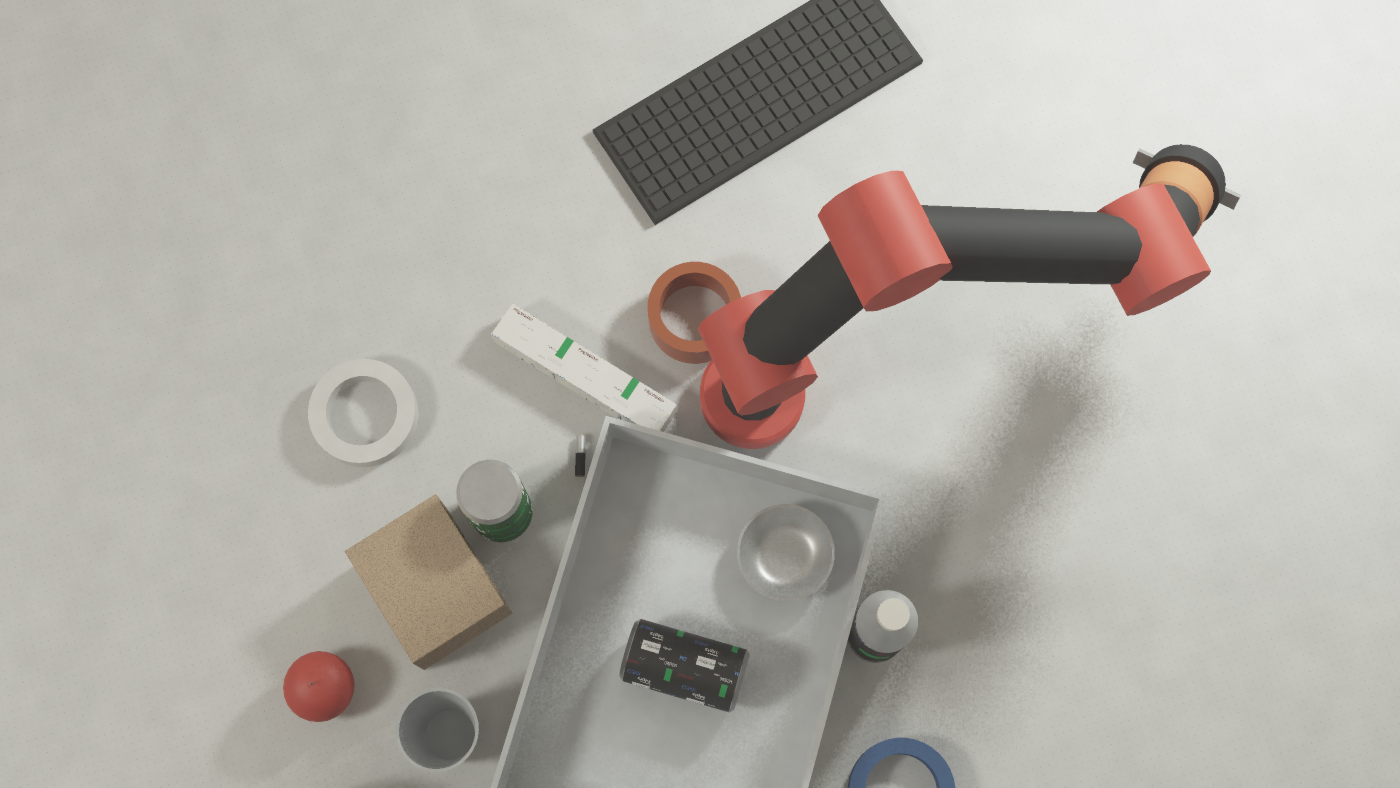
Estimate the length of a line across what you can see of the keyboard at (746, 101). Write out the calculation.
Real size ≈ 35.6 cm
Edge pixels: (623, 177), (890, 15)
Size in the image = √((890 − 623)² + (177 − 15)²) = 312 px
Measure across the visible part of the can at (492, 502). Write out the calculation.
Real size ≈ 6.3 cm
Edge pixels: (468, 518), (521, 483)
Size in the image = √((521 − 468)² + (518 − 483)²) = 64 px
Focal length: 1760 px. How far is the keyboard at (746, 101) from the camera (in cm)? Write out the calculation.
Distance = focal length × real size ÷ size in the image = 1760 × 35.6 ÷ 312 = 200.8 cm
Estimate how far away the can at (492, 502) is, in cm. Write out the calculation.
Distance = focal length × real size ÷ size in the image = 1760 × 6.3 ÷ 64 = 173.2 cm
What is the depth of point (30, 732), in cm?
182.1
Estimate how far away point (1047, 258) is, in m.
1.569
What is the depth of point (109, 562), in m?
1.863
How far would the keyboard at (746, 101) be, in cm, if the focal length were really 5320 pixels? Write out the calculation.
Distance = focal length × real size ÷ size in the image = 5320 × 35.6 ÷ 312 = 607.0 cm
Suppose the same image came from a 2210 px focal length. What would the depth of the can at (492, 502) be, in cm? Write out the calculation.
Distance = focal length × real size ÷ size in the image = 2210 × 6.3 ÷ 64 = 217.5 cm
